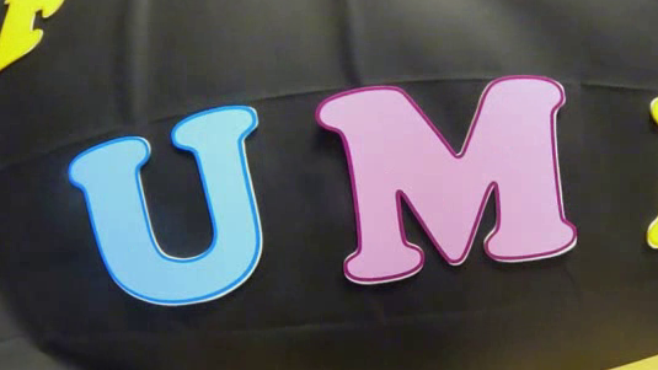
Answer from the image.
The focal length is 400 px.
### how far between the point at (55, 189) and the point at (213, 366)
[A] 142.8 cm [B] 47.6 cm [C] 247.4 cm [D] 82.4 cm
[B] 47.6 cm

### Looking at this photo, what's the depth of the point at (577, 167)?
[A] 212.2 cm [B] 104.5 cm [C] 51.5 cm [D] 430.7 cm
[C] 51.5 cm

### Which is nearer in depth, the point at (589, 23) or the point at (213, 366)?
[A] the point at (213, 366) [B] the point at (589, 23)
[B] the point at (589, 23)

